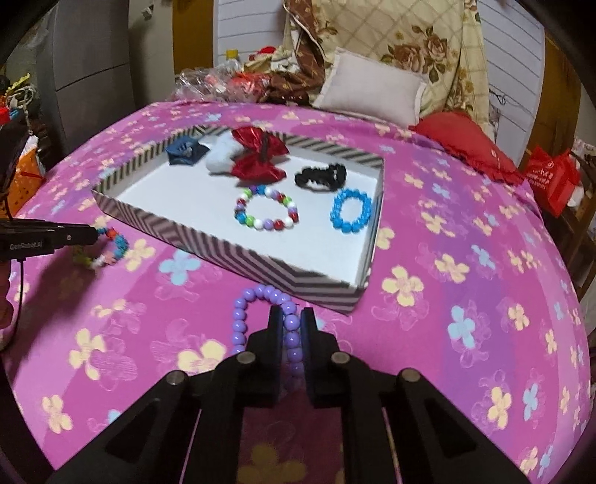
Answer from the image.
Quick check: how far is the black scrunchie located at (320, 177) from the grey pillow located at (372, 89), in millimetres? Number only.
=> 727
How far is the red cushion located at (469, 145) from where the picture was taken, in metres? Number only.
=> 0.443
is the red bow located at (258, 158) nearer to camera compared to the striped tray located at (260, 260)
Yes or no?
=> No.
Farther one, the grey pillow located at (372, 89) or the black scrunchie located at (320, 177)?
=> grey pillow
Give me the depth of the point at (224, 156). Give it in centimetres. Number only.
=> 25.6
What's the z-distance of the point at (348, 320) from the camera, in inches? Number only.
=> 6.2
